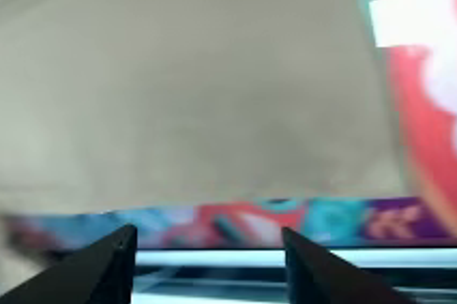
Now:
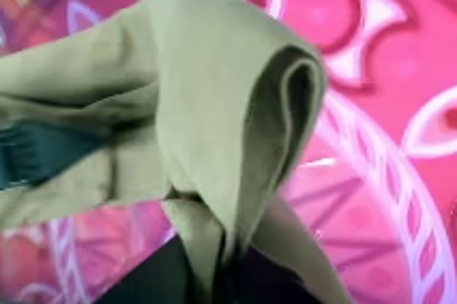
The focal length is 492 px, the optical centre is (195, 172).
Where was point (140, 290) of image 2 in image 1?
on the gripper
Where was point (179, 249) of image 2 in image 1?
on the gripper
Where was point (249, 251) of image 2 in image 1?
on the gripper
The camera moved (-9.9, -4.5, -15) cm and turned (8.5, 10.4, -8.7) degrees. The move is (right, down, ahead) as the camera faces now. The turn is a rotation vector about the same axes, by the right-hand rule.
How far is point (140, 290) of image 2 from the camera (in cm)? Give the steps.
Same point in image 1: it moves with the camera, so can't triangulate
Depth by eye ≈ 11.4 cm
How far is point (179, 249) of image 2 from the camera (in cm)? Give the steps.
Same point in image 1: it moves with the camera, so can't triangulate
Depth by eye ≈ 14.1 cm
